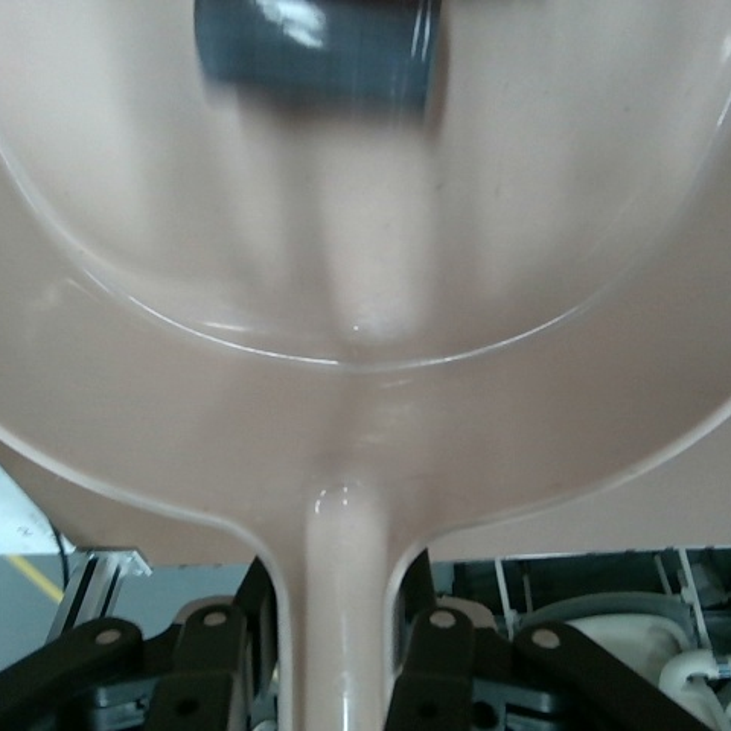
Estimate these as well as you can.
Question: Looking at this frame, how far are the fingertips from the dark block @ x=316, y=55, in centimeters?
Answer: 14.6cm

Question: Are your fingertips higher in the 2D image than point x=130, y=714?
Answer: yes

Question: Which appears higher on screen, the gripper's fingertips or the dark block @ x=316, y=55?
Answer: the dark block @ x=316, y=55

